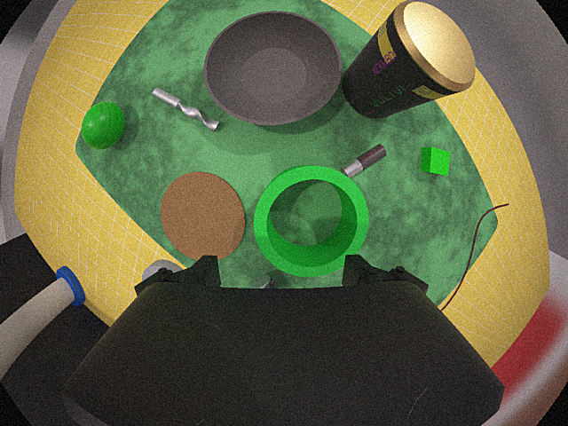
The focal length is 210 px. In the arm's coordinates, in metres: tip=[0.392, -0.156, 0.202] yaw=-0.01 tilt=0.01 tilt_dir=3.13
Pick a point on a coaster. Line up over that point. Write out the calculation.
Coaster: at (202, 216)
Spot straight below the gripper: (281, 219)
Offset right in the picture ≈ -0.085 m
Offset up in the picture ≈ 0.006 m
Picture right, in the arm's axes = (cos(yaw), sin(yaw)) = (cos(-0.01), sin(-0.01)) = (1.000, -0.010)
Picture up, in the arm's axes = (-sin(yaw), cos(yaw)) = (0.010, 1.000)
Move = offset right · picture right + offset up · picture up = -0.085 · (1.000, -0.010) + 0.006 · (0.010, 1.000) = (-0.085, 0.007) m
New position = tip + move = (0.392, -0.156) + (-0.085, 0.007) = (0.307, -0.149) m
Distance to move = √((-0.085)² + 0.007²) = 0.085 m
Lined up before the move (within 0.02 m)? 0.085 ≥ 0.02, so no
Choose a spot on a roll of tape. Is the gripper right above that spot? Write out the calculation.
Roll of tape: at (324, 250)
Spot straight below the gripper: (281, 219)
Offset right in the picture ≈ 0.041 m
Offset up in the picture ≈ -0.026 m
Picture right, in the arm's axes = (cos(yaw), sin(yaw)) = (cos(-0.01), sin(-0.01)) = (1.000, -0.010)
Picture up, in the arm's axes = (-sin(yaw), cos(yaw)) = (0.010, 1.000)
Move = offset right · picture right + offset up · picture up = 0.041 · (1.000, -0.010) + (-0.026) · (0.010, 1.000) = (0.041, -0.026) m
New position = tip + move = (0.392, -0.156) + (0.041, -0.026) = (0.433, -0.182) m
Distance to move = √(0.041² + (-0.026)²) = 0.049 m
Lined up (within 0.02 m)? 0.049 ≥ 0.02, so no
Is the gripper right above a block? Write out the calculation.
Block: at (435, 161)
Spot straight below the gripper: (281, 219)
Offset right in the picture ≈ 0.170 m
Offset up in the picture ≈ 0.071 m
Picture right, in the arm's axes = (cos(yaw), sin(yaw)) = (cos(-0.01), sin(-0.01)) = (1.000, -0.010)
Picture up, in the arm's axes = (-sin(yaw), cos(yaw)) = (0.010, 1.000)
Move = offset right · picture right + offset up · picture up = 0.170 · (1.000, -0.010) + 0.071 · (0.010, 1.000) = (0.171, 0.069) m
New position = tip + move = (0.392, -0.156) + (0.171, 0.069) = (0.563, -0.087) m
Distance to move = √(0.171² + 0.069²) = 0.184 m
Lined up (within 0.02 m)? 0.184 ≥ 0.02, so no
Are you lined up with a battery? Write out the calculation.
Battery: at (364, 161)
Spot straight below the gripper: (281, 219)
Offset right in the picture ≈ 0.080 m
Offset up in the picture ≈ 0.063 m
Picture right, in the arm's axes = (cos(yaw), sin(yaw)) = (cos(-0.01), sin(-0.01)) = (1.000, -0.010)
Picture up, in the arm's axes = (-sin(yaw), cos(yaw)) = (0.010, 1.000)
Move = offset right · picture right + offset up · picture up = 0.080 · (1.000, -0.010) + 0.063 · (0.010, 1.000) = (0.081, 0.062) m
New position = tip + move = (0.392, -0.156) + (0.081, 0.062) = (0.473, -0.094) m
Distance to move = √(0.081² + 0.062²) = 0.102 m
Lined up (within 0.02 m)? 0.102 ≥ 0.02, so no
